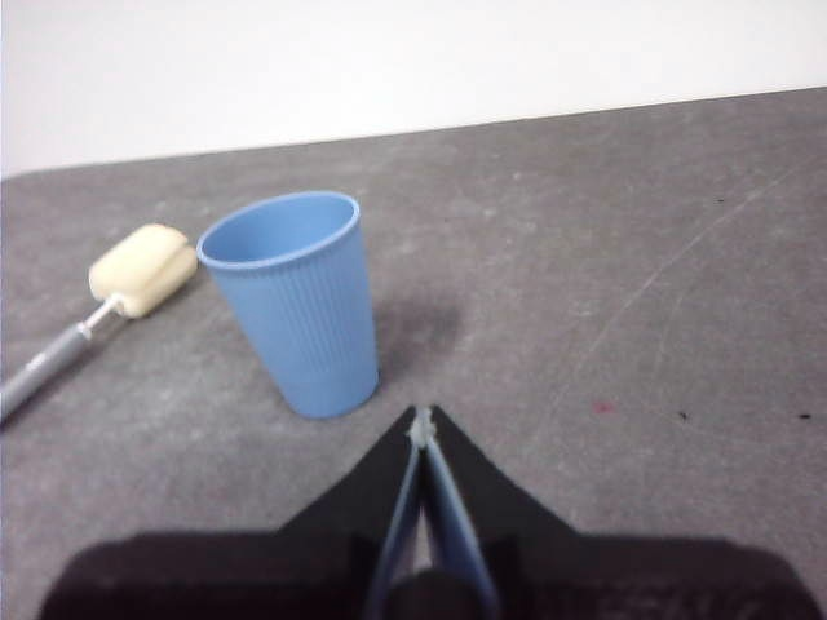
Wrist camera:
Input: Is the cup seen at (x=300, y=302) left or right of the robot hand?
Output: left
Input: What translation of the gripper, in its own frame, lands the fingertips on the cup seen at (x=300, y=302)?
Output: left: 57 millimeters; down: 24 millimeters; forward: 140 millimeters
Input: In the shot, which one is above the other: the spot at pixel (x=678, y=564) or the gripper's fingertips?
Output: the gripper's fingertips
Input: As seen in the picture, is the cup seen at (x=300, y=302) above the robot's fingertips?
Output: yes
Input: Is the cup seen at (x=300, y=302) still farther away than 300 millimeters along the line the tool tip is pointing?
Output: no
